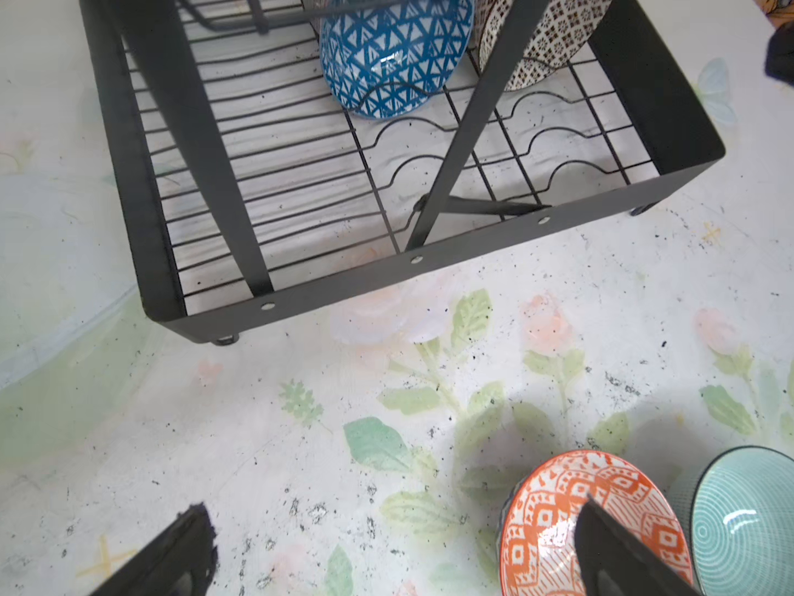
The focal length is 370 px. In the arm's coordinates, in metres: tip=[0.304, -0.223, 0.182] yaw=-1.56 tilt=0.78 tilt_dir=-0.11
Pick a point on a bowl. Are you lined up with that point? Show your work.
Bowl: pixel (392, 51)
Going straight down, the gripper lands at: (362, 474)
Offset right in the image: about 0.016 m
Offset up in the image: about 0.314 m
Image right, in the arm's axes = (cos(yaw), sin(yaw)) = (cos(-1.56), sin(-1.56)) = (0.011, -1.000)
Image up, in the arm's axes = (-sin(yaw), cos(yaw)) = (1.000, 0.011)
Move = offset right * image right + offset up * image up = 0.016 * (0.011, -1.000) + 0.314 * (1.000, 0.011) = (0.314, -0.013) m
Target = tip + move = (0.304, -0.223) + (0.314, -0.013) = (0.618, -0.236) m
Length of the move = sqrt(0.314^2 + (-0.013)^2) = 0.314 m
Lined up (within 0.02 m)? 0.314 >= 0.02, so no
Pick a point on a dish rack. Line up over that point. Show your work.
Dish rack: pixel (290, 204)
Going straight down, the gripper lands at: (362, 474)
Offset right in the image: about -0.062 m
Offset up in the image: about 0.189 m
Image right, in the arm's axes = (cos(yaw), sin(yaw)) = (cos(-1.56), sin(-1.56)) = (0.011, -1.000)
Image up, in the arm's axes = (-sin(yaw), cos(yaw)) = (1.000, 0.011)
Move = offset right * image right + offset up * image up = -0.062 * (0.011, -1.000) + 0.189 * (1.000, 0.011) = (0.188, 0.064) m
Target = tip + move = (0.304, -0.223) + (0.188, 0.064) = (0.492, -0.159) m
Length of the move = sqrt(0.188^2 + 0.064^2) = 0.199 m
Lined up before the move (within 0.02 m)? 0.199 >= 0.02, so no
